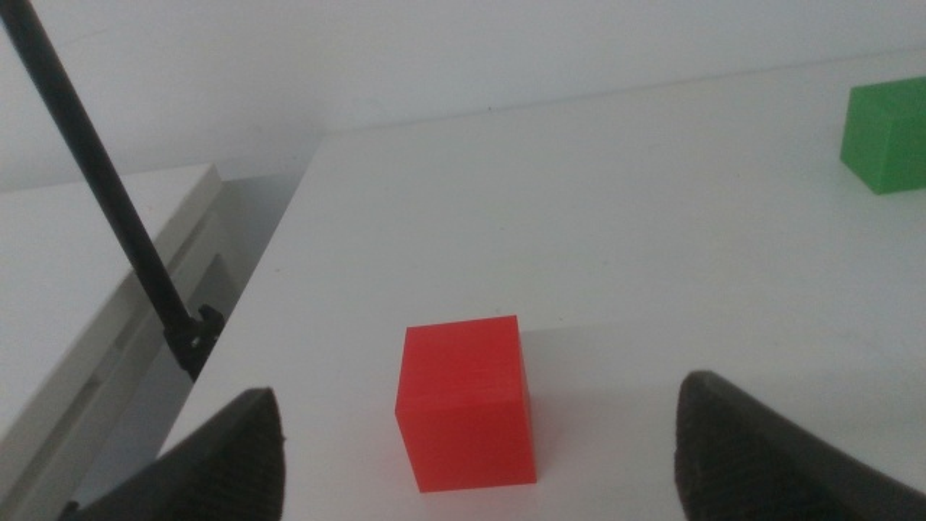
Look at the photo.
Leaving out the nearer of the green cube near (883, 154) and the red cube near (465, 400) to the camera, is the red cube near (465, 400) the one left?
no
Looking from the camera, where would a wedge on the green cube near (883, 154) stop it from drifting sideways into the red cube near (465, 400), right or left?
left
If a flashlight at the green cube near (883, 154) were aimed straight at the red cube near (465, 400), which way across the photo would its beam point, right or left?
left
